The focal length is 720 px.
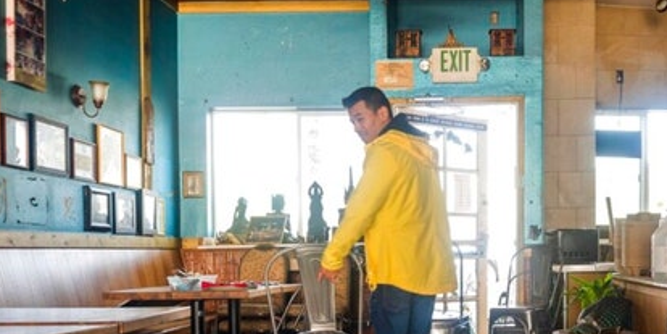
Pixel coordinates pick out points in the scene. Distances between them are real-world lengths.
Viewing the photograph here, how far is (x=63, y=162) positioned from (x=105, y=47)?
1191 millimetres

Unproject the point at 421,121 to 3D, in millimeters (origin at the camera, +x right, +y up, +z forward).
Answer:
(827, 423, 6761)

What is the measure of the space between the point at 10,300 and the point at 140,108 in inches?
111

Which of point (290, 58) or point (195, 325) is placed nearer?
point (195, 325)

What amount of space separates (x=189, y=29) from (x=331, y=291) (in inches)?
166

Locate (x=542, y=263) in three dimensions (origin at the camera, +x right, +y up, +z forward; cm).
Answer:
(175, -81, 593)

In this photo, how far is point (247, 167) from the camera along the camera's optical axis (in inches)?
299

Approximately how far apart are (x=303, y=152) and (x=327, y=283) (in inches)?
137

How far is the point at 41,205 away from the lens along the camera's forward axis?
4712mm

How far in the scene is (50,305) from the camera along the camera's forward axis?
431 cm

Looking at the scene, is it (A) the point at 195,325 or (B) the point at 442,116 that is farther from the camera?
(B) the point at 442,116

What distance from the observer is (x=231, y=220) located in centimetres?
749

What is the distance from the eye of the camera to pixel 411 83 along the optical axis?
22.6ft

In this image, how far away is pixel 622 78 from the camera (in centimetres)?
758

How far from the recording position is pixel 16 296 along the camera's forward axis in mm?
4019

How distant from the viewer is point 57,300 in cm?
441

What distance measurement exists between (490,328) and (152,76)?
3.77 metres

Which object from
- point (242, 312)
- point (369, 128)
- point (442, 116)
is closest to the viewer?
point (369, 128)

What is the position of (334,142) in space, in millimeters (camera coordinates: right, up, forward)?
(11, 252, 7583)

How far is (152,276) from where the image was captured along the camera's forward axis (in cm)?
599

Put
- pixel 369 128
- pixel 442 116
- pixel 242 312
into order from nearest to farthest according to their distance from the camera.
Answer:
pixel 369 128 < pixel 242 312 < pixel 442 116

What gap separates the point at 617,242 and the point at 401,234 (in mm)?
1979

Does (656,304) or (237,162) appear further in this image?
(237,162)
